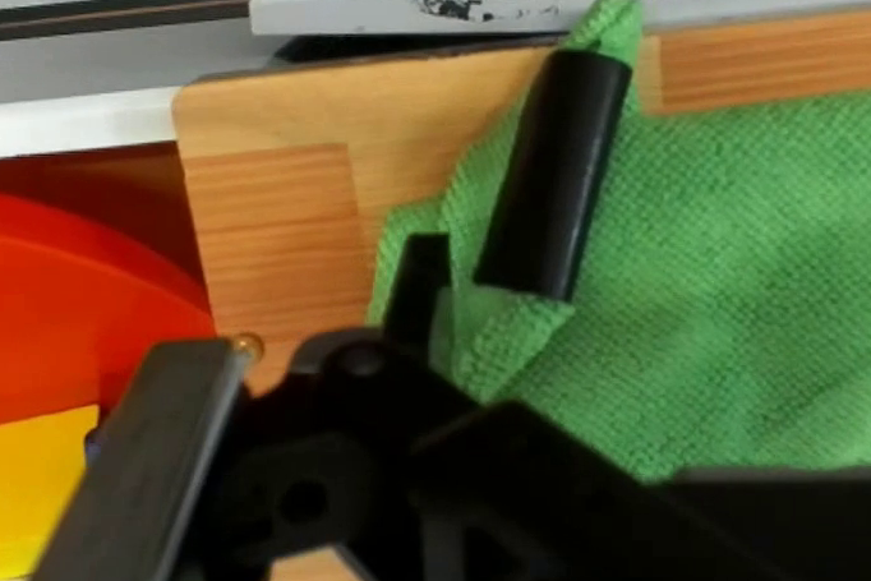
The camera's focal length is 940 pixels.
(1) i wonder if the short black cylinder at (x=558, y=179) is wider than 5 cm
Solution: no
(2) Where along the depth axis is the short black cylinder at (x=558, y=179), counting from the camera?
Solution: 19.3 cm
